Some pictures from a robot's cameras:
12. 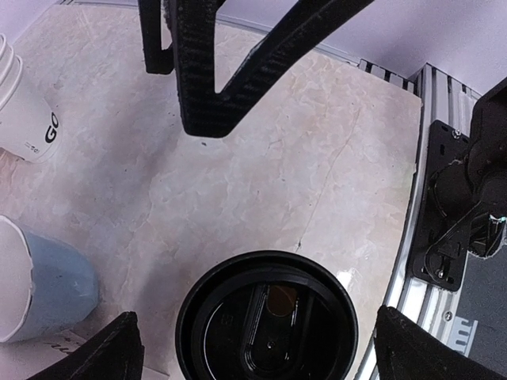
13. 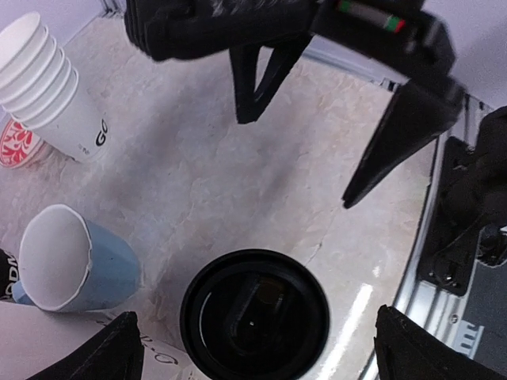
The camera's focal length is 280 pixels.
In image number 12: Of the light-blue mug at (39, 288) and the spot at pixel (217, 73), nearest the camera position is the light-blue mug at (39, 288).
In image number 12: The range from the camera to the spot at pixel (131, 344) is 0.085 m.
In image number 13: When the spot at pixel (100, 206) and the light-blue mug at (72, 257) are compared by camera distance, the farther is the spot at pixel (100, 206).
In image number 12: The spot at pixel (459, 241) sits 0.238 m from the camera.
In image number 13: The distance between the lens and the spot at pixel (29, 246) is 0.179 m.
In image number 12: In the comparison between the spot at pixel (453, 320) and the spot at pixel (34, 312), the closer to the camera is the spot at pixel (34, 312).
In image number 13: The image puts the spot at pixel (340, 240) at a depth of 0.276 m.
